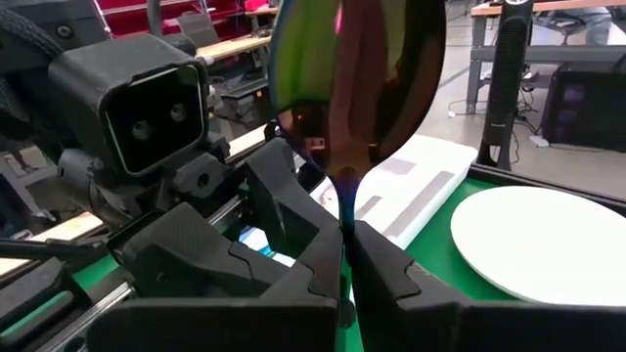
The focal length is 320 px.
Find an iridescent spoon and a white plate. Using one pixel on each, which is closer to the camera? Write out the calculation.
Iridescent spoon: pixel (357, 59), depth ≈ 8.2 cm
White plate: pixel (540, 239), depth ≈ 38.2 cm
Compare the depths: 8.2 < 38.2
Closer to the camera: iridescent spoon
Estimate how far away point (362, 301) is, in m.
0.083
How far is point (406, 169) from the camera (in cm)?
54.5
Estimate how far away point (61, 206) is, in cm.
212.9
